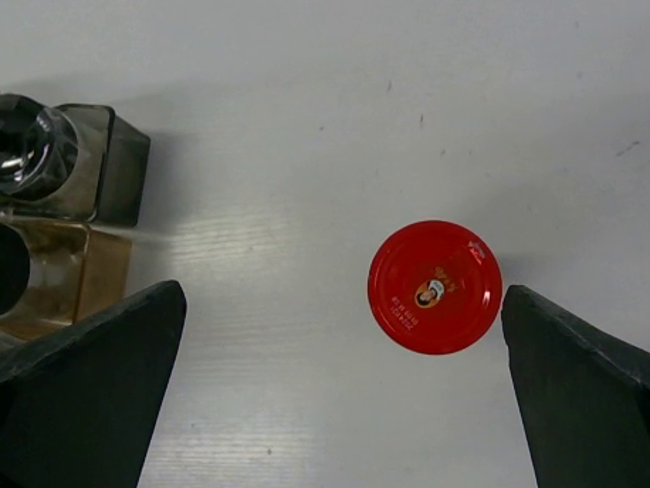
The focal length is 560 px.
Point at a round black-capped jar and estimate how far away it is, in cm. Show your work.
Pixel: (26, 173)
Opposite edges: (1, 193), (39, 103)
Apparent size = sqrt((39 - 1)^2 + (193 - 103)^2) = 98 px
True size ≈ 5.8 cm
Distance = focal length * true size / apparent size = 560 * 5.8 / 98 = 33.1 cm
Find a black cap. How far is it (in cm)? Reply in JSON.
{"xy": [0, 254], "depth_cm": 32.2}
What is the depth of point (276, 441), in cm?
40.3
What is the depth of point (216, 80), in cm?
44.0
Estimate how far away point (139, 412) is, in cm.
12.3
